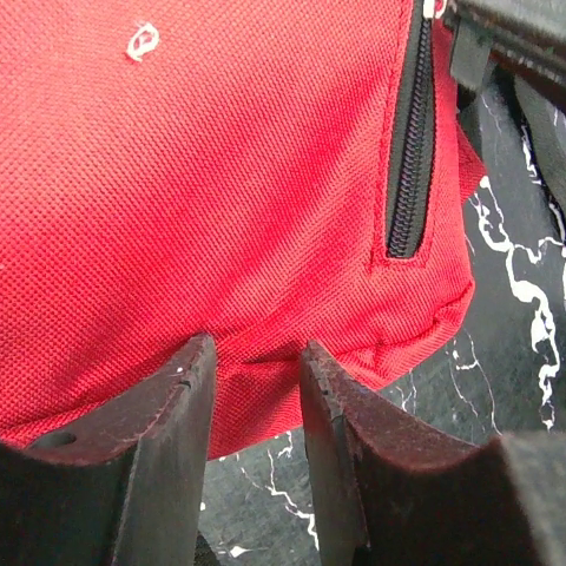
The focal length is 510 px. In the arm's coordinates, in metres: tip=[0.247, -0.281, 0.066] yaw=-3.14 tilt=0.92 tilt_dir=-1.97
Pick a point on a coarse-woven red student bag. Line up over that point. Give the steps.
Coarse-woven red student bag: at (87, 179)
Where the gripper would land: (247, 346)
Offset right in the picture ≈ -0.048 m
Offset up in the picture ≈ 0.044 m
Picture right, in the arm's axes = (cos(yaw), sin(yaw)) = (cos(-3.14), sin(-3.14)) = (-1.000, -0.002)
Picture up, in the arm's axes = (-sin(yaw), cos(yaw)) = (0.002, -1.000)
Move = offset right × picture right + offset up × picture up = -0.048 × (-1.000, -0.002) + 0.044 × (0.002, -1.000) = (0.048, -0.044) m
New position = tip + move = (0.247, -0.281) + (0.048, -0.044) = (0.295, -0.325) m
Length of the move = √(0.048² + (-0.044)²) = 0.065 m
Lined up before moving (within 0.02 m)? 0.065 ≥ 0.02, so no
